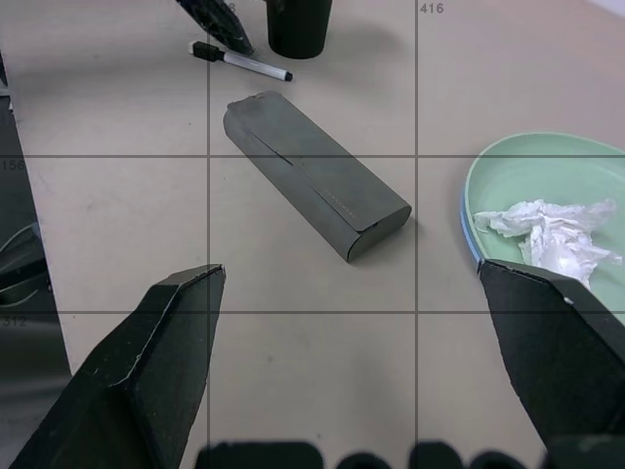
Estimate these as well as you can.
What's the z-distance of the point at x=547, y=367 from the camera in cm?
7.4 centimetres.
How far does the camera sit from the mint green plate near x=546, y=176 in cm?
29.9 centimetres.
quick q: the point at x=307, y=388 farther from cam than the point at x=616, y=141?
Nope.
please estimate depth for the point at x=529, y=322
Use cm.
8.0 centimetres.
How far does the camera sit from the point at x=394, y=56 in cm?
41.2 centimetres.
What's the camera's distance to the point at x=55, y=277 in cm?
22.3 centimetres.
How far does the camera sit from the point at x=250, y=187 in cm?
28.0 centimetres.
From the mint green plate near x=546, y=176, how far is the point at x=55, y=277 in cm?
35.2 centimetres.
